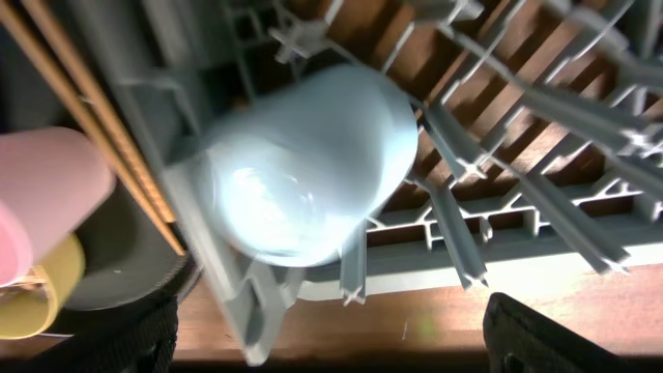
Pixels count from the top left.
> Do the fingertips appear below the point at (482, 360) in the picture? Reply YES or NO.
NO.
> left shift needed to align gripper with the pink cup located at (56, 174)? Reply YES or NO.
YES
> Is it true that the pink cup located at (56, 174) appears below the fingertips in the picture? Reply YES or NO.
NO.
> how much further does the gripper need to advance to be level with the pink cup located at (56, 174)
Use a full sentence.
The approach-axis offset between the TCP and the pink cup located at (56, 174) is 106 millimetres.
